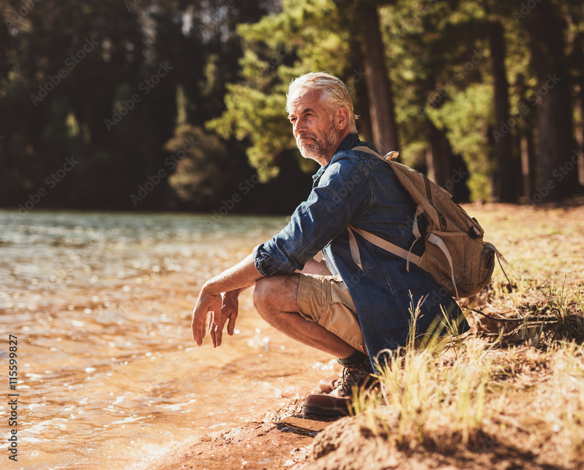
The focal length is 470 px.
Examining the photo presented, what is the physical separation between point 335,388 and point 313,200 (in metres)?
1.02

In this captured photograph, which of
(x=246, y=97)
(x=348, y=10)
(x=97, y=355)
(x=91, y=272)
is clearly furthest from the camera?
(x=246, y=97)

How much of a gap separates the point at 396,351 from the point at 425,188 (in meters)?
0.77

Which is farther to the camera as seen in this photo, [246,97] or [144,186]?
[144,186]

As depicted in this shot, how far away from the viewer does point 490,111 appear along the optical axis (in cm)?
1371

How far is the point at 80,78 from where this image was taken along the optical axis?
143ft

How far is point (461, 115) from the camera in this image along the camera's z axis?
13734 mm

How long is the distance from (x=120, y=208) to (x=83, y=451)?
132 feet

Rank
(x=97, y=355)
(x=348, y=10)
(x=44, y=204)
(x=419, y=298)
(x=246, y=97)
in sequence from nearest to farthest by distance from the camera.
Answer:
(x=419, y=298)
(x=97, y=355)
(x=348, y=10)
(x=246, y=97)
(x=44, y=204)

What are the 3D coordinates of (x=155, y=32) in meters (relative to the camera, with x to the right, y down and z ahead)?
(-13.14, -19.44, 45.22)

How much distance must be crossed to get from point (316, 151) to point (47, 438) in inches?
77.0

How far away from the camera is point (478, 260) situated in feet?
7.29

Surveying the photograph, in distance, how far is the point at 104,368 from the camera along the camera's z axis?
335 cm

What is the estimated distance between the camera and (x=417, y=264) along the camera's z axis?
2137 millimetres

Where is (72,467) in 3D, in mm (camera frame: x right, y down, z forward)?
(-953, 1010, 2049)

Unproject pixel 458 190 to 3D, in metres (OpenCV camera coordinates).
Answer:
(11.00, -2.93, 31.11)

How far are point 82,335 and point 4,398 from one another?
1382 millimetres

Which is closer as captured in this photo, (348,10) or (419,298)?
(419,298)

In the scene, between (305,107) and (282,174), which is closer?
(305,107)

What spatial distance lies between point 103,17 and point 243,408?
53.9m

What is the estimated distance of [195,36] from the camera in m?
45.8

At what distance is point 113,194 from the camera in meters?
39.5

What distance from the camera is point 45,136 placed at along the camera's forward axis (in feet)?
123
